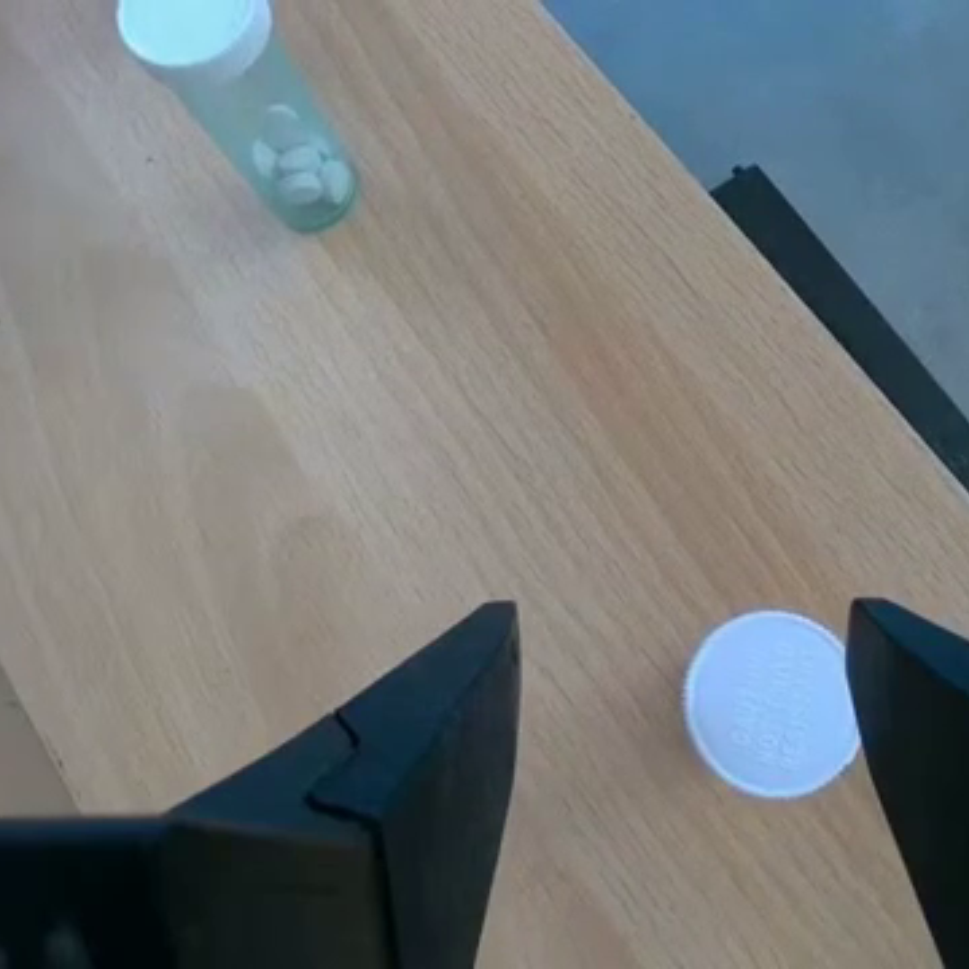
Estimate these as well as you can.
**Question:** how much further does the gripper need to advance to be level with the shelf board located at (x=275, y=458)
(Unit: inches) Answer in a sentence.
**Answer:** Looking down the gripper's axis, the fingertips are behind the shelf board by 3.8 in.

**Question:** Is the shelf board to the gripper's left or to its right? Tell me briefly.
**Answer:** Measured against the claw, the shelf board lies left.

